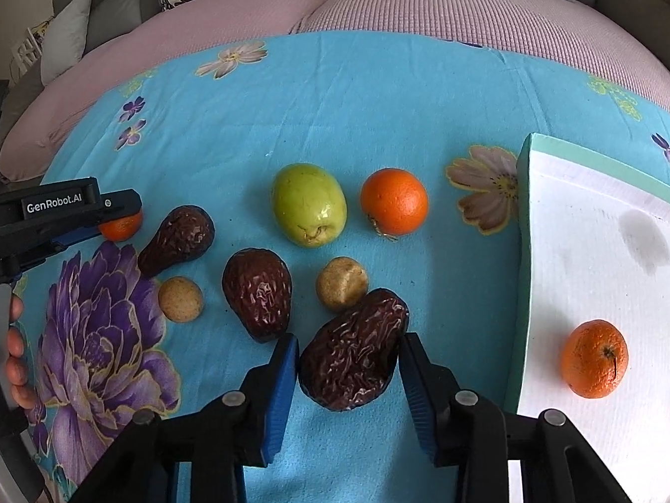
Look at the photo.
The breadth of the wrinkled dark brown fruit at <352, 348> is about 35 millimetres.
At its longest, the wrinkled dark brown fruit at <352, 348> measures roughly 56 millimetres.
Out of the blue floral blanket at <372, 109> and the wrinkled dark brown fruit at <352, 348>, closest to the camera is the wrinkled dark brown fruit.
